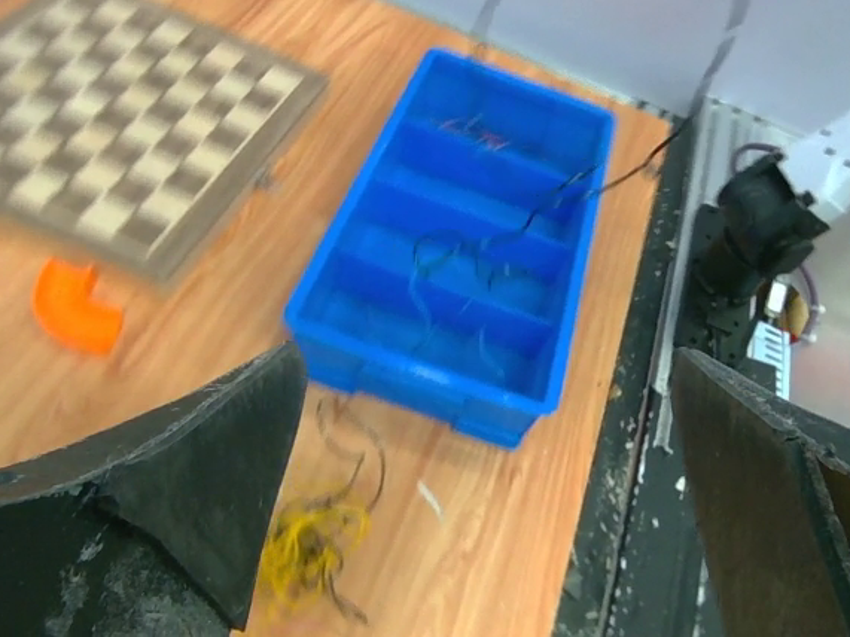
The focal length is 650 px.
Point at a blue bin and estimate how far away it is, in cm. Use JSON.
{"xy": [433, 305], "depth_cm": 52.7}
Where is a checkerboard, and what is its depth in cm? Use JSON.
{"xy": [104, 116], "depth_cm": 56.4}
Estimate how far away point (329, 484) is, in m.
0.46
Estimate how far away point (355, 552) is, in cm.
44.0
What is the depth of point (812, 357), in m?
0.64
